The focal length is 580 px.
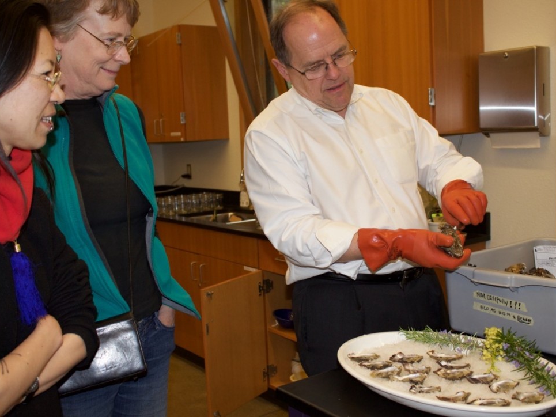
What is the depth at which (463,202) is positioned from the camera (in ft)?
4.62

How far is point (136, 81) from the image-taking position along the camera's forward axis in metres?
4.39

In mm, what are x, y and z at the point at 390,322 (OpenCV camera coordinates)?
(293, 295, 1507)

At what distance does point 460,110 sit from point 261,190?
4.04ft

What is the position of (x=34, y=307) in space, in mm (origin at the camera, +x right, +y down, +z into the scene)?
(-410, 168, 979)

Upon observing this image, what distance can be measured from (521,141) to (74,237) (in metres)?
1.81

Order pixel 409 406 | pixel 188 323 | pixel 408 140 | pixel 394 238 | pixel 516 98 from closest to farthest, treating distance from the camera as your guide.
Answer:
pixel 409 406
pixel 394 238
pixel 408 140
pixel 516 98
pixel 188 323

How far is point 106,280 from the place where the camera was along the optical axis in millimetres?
1287

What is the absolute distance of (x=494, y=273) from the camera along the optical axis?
1236mm

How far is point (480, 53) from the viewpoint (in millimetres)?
2364

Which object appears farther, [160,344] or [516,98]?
[516,98]

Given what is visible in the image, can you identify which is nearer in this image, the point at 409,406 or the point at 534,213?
the point at 409,406

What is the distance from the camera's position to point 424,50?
2.30 metres

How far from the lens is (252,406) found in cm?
301

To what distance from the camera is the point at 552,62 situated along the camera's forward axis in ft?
7.35

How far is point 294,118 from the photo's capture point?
5.34 feet

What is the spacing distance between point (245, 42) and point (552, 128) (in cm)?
174

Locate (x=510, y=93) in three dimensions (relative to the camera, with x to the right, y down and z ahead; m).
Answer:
(0.90, -0.45, 2.26)

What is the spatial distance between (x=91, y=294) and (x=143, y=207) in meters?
0.31

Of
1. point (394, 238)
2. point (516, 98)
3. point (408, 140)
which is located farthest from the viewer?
point (516, 98)

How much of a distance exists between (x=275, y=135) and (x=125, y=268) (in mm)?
531

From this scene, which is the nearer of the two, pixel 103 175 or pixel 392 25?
pixel 103 175

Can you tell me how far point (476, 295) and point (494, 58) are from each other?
1332 millimetres
